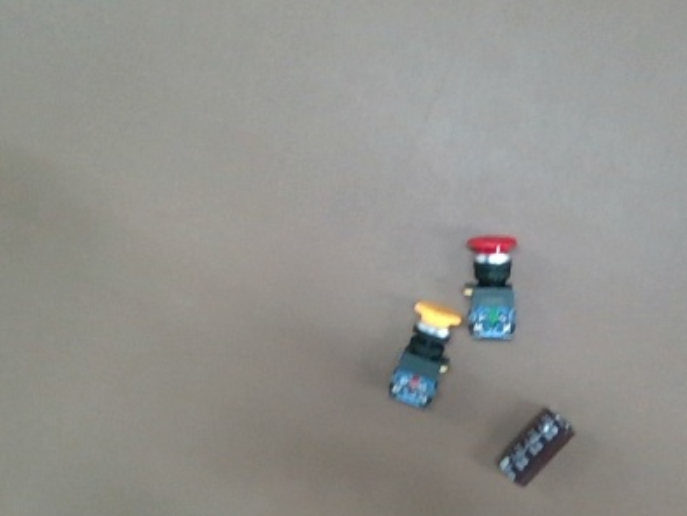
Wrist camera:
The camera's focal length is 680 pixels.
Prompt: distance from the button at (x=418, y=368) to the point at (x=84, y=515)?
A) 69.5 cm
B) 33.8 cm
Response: B)

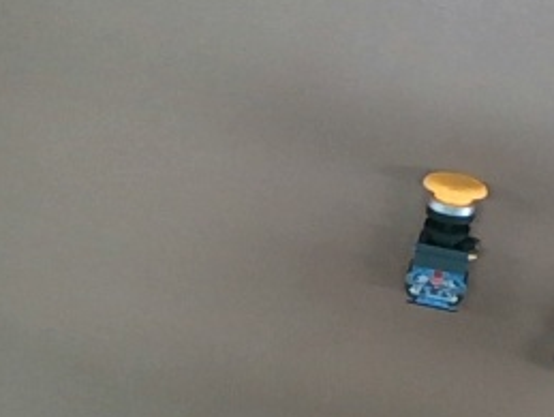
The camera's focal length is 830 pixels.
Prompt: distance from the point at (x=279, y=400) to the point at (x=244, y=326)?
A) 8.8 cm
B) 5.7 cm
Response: B)

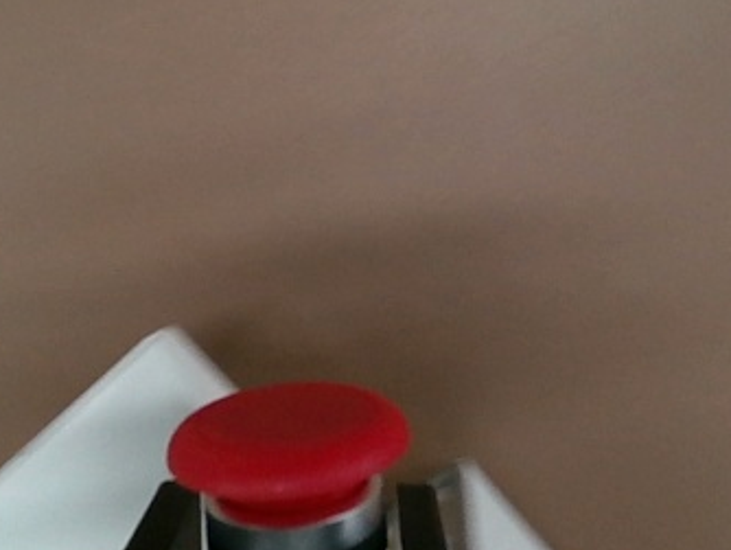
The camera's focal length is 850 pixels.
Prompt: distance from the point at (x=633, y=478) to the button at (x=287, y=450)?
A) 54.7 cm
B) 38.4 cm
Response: B)

